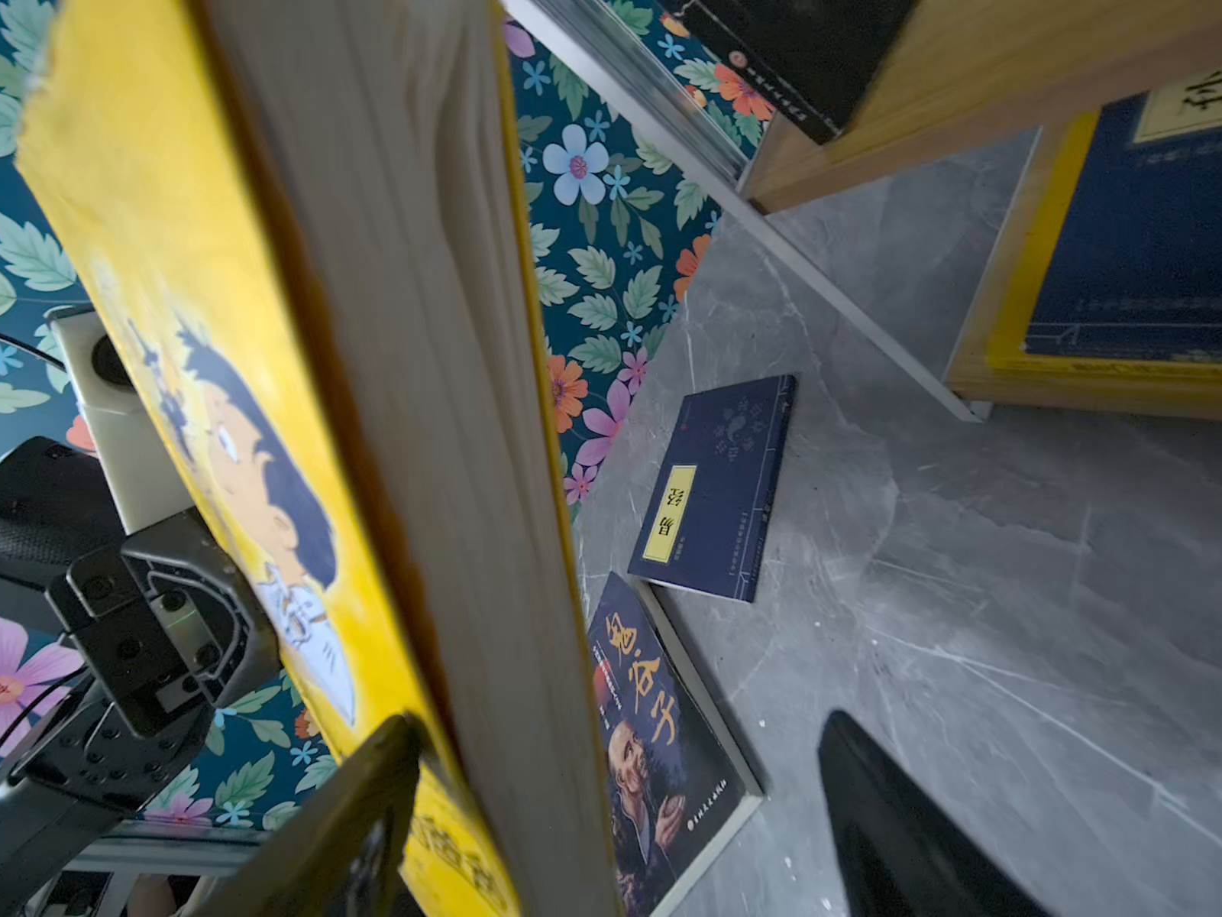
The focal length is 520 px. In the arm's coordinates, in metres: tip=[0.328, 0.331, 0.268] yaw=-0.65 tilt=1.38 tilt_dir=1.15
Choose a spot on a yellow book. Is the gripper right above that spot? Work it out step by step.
Yellow book: at (255, 218)
Where the gripper would land: (1098, 878)
Gap right in the picture ≈ 0.037 m, ignoring height (the point only appears left of the landing spot because of the viewpoint)
Gap up in the picture ≈ 0.024 m
Picture right, in the arm's axes = (cos(yaw), sin(yaw)) = (cos(-0.65), sin(-0.65)) = (0.796, -0.605)
Picture up, in the arm's axes = (-sin(yaw), cos(yaw)) = (0.605, 0.796)
Move = gap right * picture right + gap up * picture up = 0.037 * (0.796, -0.605) + 0.024 * (0.605, 0.796) = (0.044, -0.003) m
Target = tip + move = (0.328, 0.331) + (0.044, -0.003) = (0.372, 0.328) m
Length of the move = sqrt(0.044^2 + (-0.003)^2) = 0.044 m
Lined up (within 0.02 m)? 0.044 >= 0.02, so no
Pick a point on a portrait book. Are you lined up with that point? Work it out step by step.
Portrait book: at (683, 785)
Where the gripper would land: (1098, 878)
Gap right in the picture ≈ -0.208 m
Gap up in the picture ≈ 0.073 m
Picture right, in the arm's axes = (cos(yaw), sin(yaw)) = (cos(-0.65), sin(-0.65)) = (0.796, -0.605)
Picture up, in the arm's axes = (-sin(yaw), cos(yaw)) = (0.605, 0.796)
Move = gap right * picture right + gap up * picture up = -0.208 * (0.796, -0.605) + 0.073 * (0.605, 0.796) = (-0.121, 0.184) m
Target = tip + move = (0.328, 0.331) + (-0.121, 0.184) = (0.207, 0.515) m
Length of the move = sqrt((-0.121)^2 + 0.184^2) = 0.220 m
Lined up (within 0.02 m)? 0.220 >= 0.02, so no
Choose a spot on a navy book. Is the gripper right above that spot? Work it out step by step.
Navy book: at (698, 549)
Where the gripper would land: (1098, 878)
Gap right in the picture ≈ -0.156 m
Gap up in the picture ≈ 0.227 m
Picture right, in the arm's axes = (cos(yaw), sin(yaw)) = (cos(-0.65), sin(-0.65)) = (0.796, -0.605)
Picture up, in the arm's axes = (-sin(yaw), cos(yaw)) = (0.605, 0.796)
Move = gap right * picture right + gap up * picture up = -0.156 * (0.796, -0.605) + 0.227 * (0.605, 0.796) = (0.013, 0.275) m
Target = tip + move = (0.328, 0.331) + (0.013, 0.275) = (0.341, 0.606) m
Length of the move = sqrt(0.013^2 + 0.275^2) = 0.275 m
Lined up (within 0.02 m)? 0.275 >= 0.02, so no
